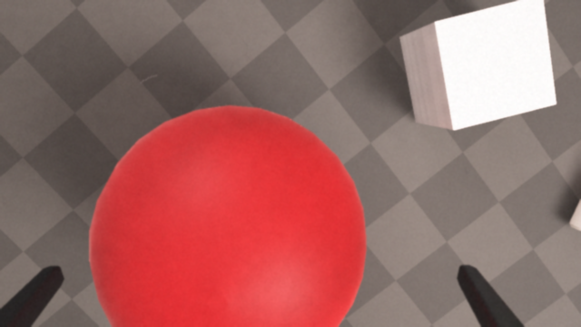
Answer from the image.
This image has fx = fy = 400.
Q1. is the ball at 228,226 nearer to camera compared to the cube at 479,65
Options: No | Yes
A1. Yes

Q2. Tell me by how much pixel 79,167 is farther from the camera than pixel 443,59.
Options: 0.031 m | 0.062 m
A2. 0.031 m

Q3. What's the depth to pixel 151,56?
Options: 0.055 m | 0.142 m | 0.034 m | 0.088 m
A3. 0.142 m

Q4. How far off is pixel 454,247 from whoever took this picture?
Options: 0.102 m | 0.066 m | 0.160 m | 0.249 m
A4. 0.160 m

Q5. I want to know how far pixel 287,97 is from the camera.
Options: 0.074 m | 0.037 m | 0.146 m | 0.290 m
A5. 0.146 m

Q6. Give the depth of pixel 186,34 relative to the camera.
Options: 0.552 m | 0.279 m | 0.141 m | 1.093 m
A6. 0.141 m

